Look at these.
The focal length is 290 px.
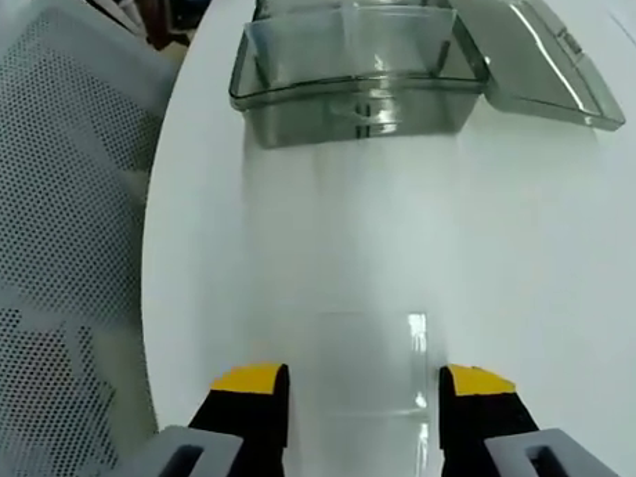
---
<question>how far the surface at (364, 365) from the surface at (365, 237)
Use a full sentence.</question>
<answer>The distance separating the surface at (364, 365) and the surface at (365, 237) is roughly 5.9 cm.</answer>
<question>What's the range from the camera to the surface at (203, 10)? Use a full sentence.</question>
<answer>The z-distance from the camera to the surface at (203, 10) is 75.3 cm.</answer>
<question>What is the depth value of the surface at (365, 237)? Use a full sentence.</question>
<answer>The surface at (365, 237) is at a depth of 13.4 cm.</answer>
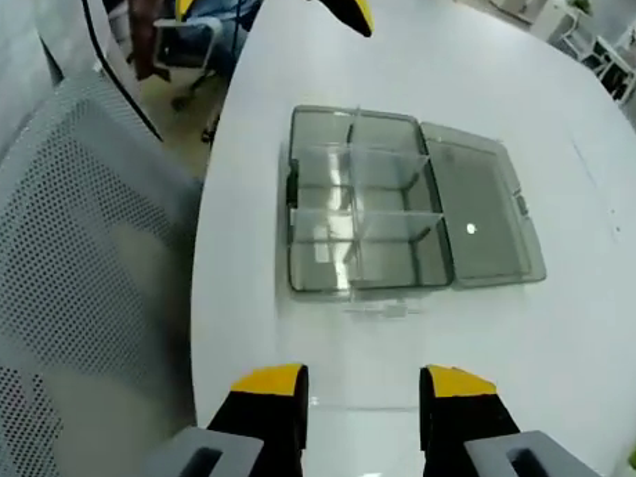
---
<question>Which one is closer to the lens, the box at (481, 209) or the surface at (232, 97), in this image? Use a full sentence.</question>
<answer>Depth-wise, of the box at (481, 209) and the surface at (232, 97), the nearer is the box at (481, 209).</answer>
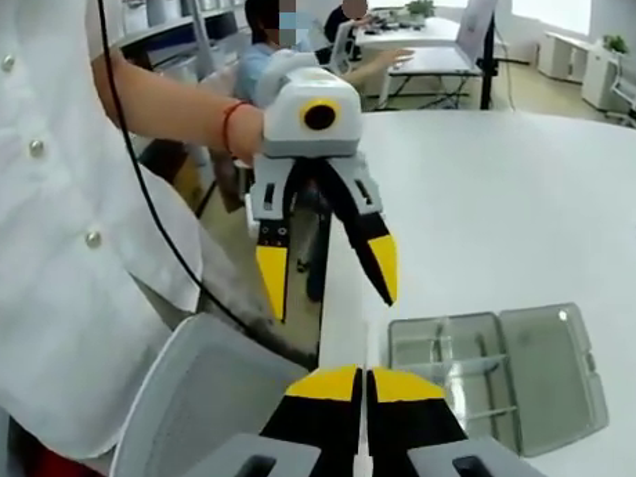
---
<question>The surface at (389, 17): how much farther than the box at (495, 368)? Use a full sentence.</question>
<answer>The depth gap between the box at (495, 368) and the farther surface at (389, 17) is 204.1 cm.</answer>
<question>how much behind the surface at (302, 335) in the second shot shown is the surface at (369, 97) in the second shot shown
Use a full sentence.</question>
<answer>The surface at (369, 97) in the second shot shown sits deeper in the scene than the surface at (302, 335) in the second shot shown, by 10.8 cm.</answer>
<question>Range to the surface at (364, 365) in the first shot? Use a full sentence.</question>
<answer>The surface at (364, 365) in the first shot is at a depth of 12.0 cm.</answer>
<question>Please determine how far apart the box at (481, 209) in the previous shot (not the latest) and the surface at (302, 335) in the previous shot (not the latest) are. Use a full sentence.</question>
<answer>Going straight from the box at (481, 209) in the previous shot (not the latest) to the surface at (302, 335) in the previous shot (not the latest) covers 19.3 cm.</answer>
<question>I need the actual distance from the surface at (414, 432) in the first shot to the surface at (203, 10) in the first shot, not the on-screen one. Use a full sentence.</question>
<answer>As the crow flies, the surface at (414, 432) in the first shot to the surface at (203, 10) in the first shot is 120.2 cm.</answer>
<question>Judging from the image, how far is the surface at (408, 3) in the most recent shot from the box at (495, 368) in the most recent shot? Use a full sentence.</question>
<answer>As the crow flies, the surface at (408, 3) in the most recent shot to the box at (495, 368) in the most recent shot is 330.7 cm.</answer>
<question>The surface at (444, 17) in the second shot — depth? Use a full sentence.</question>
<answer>The camera is separated from the surface at (444, 17) in the second shot by 47.7 cm.</answer>
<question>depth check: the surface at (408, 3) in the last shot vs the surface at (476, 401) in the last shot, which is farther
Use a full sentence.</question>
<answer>Depth comparison of the surface at (408, 3) in the last shot and the surface at (476, 401) in the last shot: the farther is the surface at (408, 3) in the last shot.</answer>
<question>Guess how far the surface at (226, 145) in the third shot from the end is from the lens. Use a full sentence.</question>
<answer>The camera depth at the surface at (226, 145) in the third shot from the end is 16.0 cm.</answer>
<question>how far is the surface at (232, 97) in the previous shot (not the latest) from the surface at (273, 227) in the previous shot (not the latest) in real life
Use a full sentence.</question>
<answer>Between the surface at (273, 227) in the previous shot (not the latest) and the surface at (232, 97) in the previous shot (not the latest), the distance is 17.2 cm.</answer>
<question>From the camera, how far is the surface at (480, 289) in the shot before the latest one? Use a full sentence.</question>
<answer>The surface at (480, 289) in the shot before the latest one appears at a camera distance of 23.3 cm.</answer>
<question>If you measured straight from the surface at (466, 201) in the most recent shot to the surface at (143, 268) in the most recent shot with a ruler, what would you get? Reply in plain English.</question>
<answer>Straight-line distance, the surface at (466, 201) in the most recent shot to the surface at (143, 268) in the most recent shot: 45.5 cm.</answer>
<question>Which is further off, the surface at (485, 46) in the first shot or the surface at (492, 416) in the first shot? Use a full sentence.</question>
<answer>Comparing the surface at (485, 46) in the first shot with the surface at (492, 416) in the first shot, the object at greater depth is the surface at (485, 46) in the first shot.</answer>
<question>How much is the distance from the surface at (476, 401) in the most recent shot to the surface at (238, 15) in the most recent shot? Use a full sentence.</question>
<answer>The 3D distance between the surface at (476, 401) in the most recent shot and the surface at (238, 15) in the most recent shot comes to 353.6 cm.</answer>
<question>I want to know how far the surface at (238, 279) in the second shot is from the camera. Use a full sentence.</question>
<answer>The photo places the surface at (238, 279) in the second shot at a depth of 22.0 cm.</answer>
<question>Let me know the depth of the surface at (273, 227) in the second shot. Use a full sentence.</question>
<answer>The surface at (273, 227) in the second shot appears at a camera distance of 24.0 cm.</answer>
